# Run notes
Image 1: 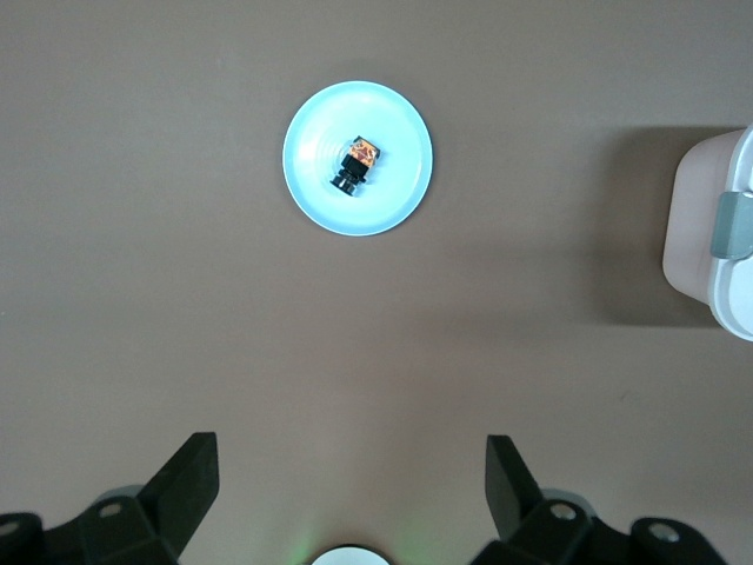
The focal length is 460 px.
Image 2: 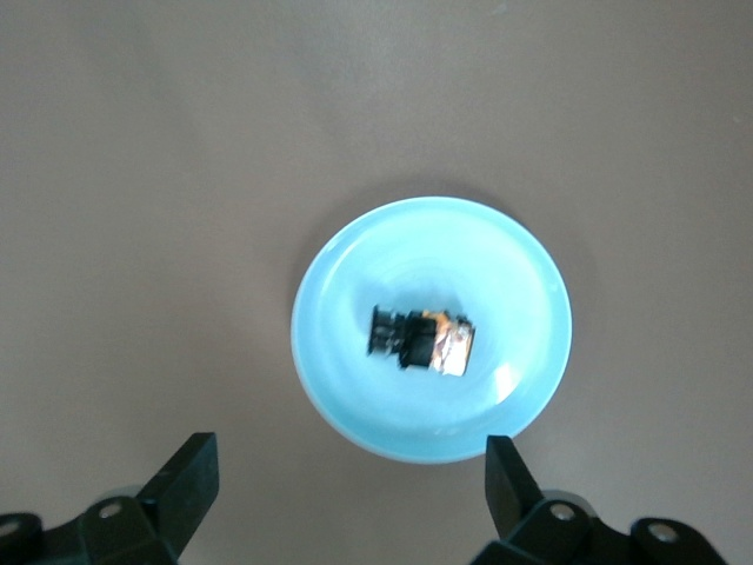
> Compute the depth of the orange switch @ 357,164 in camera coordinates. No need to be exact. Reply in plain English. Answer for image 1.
The distance between the camera and the orange switch @ 357,164 comes out to 22 inches.
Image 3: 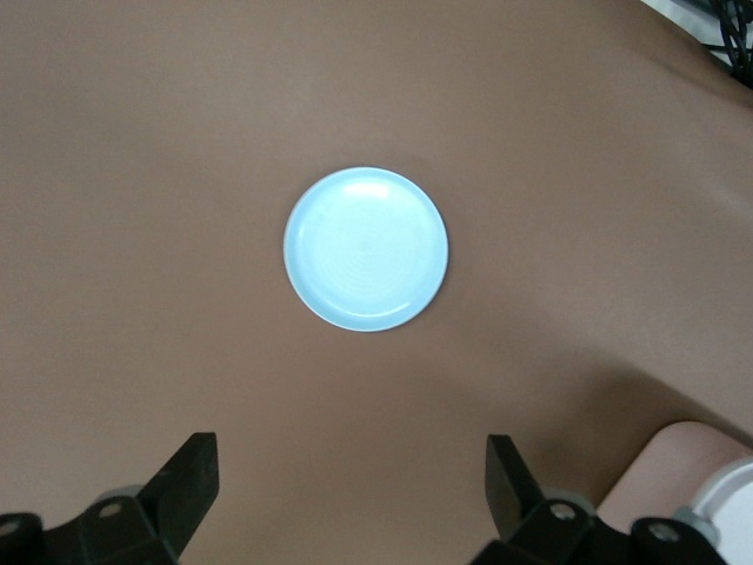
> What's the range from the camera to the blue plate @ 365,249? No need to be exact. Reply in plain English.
In camera coordinates, the blue plate @ 365,249 has a depth of 21 inches.
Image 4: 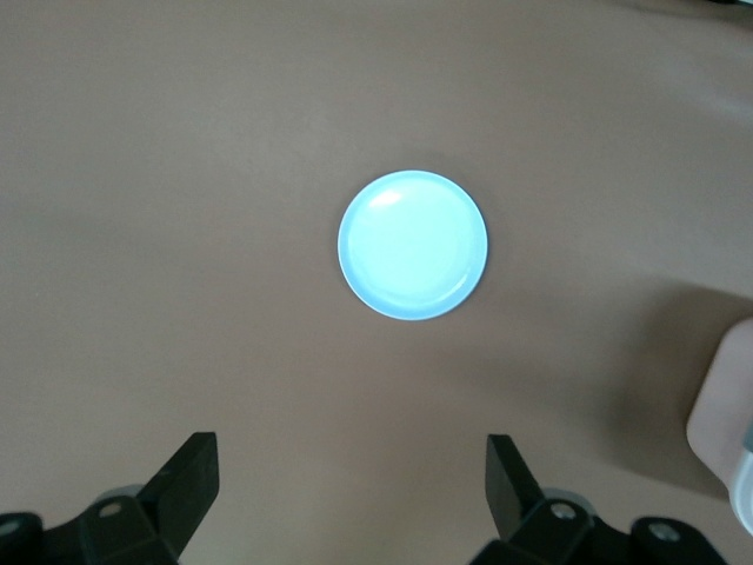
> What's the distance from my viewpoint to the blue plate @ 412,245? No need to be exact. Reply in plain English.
The estimated depth of the blue plate @ 412,245 from the camera is 23 inches.
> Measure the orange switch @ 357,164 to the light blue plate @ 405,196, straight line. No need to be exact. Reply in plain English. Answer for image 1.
The distance separating the orange switch @ 357,164 and the light blue plate @ 405,196 is roughly 3 inches.
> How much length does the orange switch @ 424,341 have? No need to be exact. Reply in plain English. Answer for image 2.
The longest measurement of the orange switch @ 424,341 is around 3 inches.
